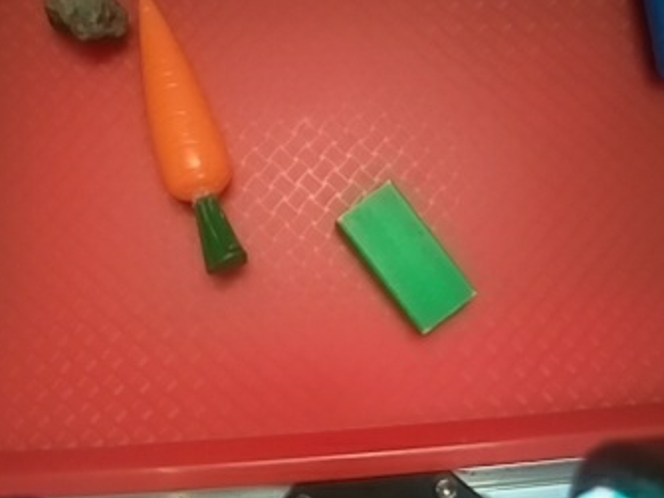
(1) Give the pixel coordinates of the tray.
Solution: <312, 455>
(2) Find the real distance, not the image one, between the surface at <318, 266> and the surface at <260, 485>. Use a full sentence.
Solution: Measured point to point, the surface at <318, 266> and the surface at <260, 485> are 9.6 cm apart.
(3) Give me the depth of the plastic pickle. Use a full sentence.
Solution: No plastic pickle in view, so I can't say.
